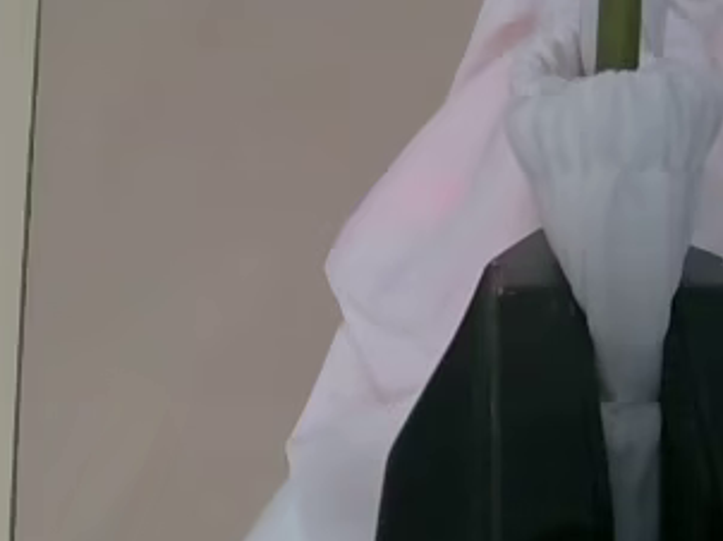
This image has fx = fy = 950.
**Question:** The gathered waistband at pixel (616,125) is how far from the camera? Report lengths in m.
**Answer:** 0.069 m from the camera.

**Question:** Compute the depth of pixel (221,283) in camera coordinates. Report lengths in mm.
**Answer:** Pixel (221,283) sits about 261 mm away.

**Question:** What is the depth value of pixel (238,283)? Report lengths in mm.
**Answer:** About 258 mm.

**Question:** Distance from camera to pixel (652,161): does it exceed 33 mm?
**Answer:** Yes.

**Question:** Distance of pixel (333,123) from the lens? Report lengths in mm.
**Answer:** Approximately 264 mm.

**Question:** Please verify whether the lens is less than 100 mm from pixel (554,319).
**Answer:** Yes.

